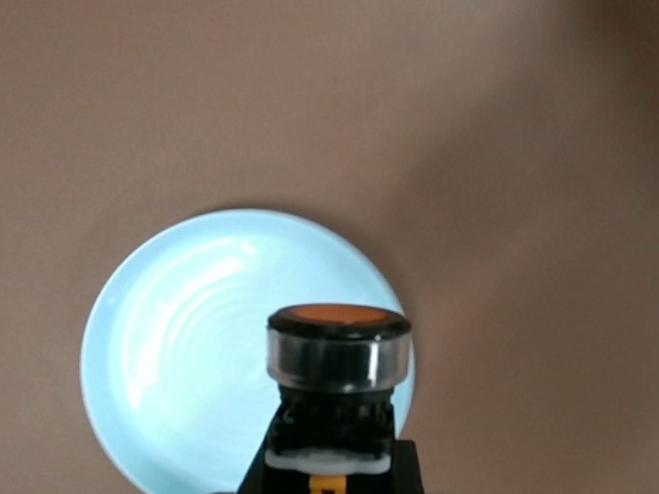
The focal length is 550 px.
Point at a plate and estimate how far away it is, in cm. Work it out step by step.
Position in the image: (176, 363)
Edges: (106, 453), (320, 225)
Size in pixels = sqrt((320 - 106)^2 + (453 - 225)^2) = 313 px
Physical size: about 17.8 cm
Distance from the camera = focal length * physical size / size in pixels = 550 * 17.8 / 313 = 31.3 cm
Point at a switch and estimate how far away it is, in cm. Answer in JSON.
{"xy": [335, 363], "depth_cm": 12.0}
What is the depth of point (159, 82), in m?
0.300
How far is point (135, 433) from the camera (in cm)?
31.7
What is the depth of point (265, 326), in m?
0.317
